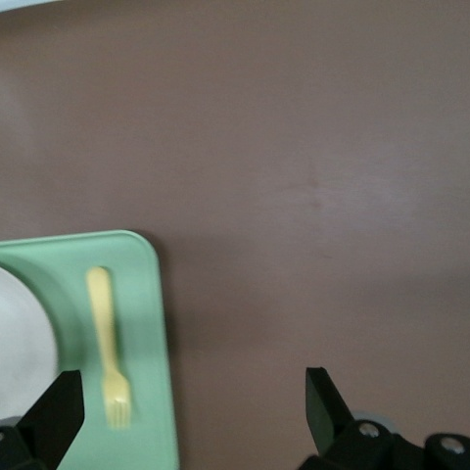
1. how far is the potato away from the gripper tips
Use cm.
Potato not visible.
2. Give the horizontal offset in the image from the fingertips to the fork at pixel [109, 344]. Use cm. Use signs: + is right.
-9.7
